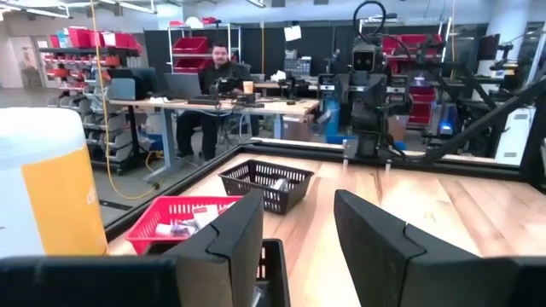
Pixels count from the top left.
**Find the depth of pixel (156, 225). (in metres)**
0.40 m

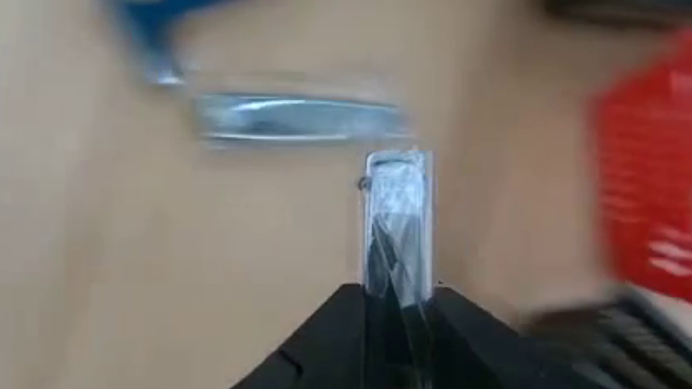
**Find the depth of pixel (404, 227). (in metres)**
0.10 m

